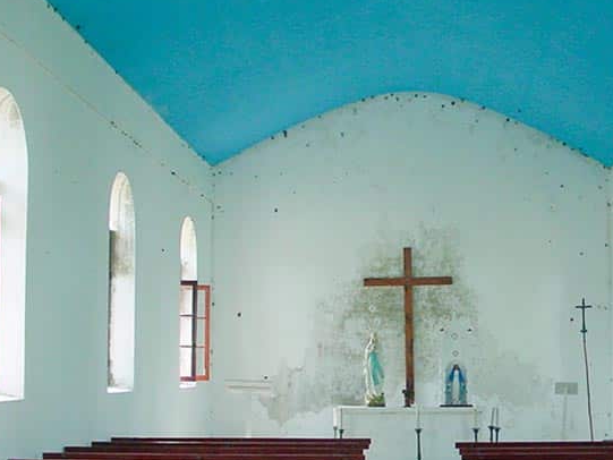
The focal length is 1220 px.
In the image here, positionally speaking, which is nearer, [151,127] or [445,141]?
[151,127]

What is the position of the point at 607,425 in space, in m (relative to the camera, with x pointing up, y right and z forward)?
(-2.50, 3.85, 15.28)

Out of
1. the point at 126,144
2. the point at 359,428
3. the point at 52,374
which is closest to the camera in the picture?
the point at 52,374

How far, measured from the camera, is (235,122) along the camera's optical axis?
14.6 m

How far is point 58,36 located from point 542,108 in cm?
669

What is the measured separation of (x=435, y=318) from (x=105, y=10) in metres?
7.33

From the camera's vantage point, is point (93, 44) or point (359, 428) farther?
point (359, 428)

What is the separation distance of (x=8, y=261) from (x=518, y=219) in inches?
329

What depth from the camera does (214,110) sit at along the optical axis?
13720 mm

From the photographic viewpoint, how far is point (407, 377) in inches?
614

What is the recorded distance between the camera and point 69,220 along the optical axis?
10.0 metres

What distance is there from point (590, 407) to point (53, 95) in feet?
28.4

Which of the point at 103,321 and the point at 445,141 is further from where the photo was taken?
the point at 445,141

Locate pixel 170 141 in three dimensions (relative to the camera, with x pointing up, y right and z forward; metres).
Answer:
(0.99, -1.51, 13.74)

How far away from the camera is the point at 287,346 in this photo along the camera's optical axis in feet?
52.3

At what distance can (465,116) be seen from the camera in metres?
15.9

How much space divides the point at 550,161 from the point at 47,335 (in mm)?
8339

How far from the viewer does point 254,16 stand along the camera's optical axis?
11068 mm

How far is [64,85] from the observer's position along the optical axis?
9863mm

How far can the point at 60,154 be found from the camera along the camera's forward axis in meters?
9.80

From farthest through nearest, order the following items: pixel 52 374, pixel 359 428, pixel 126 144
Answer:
pixel 359 428, pixel 126 144, pixel 52 374

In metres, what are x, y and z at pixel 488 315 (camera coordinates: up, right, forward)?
(-1.11, 2.37, 15.70)

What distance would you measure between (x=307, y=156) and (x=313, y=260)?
4.46ft
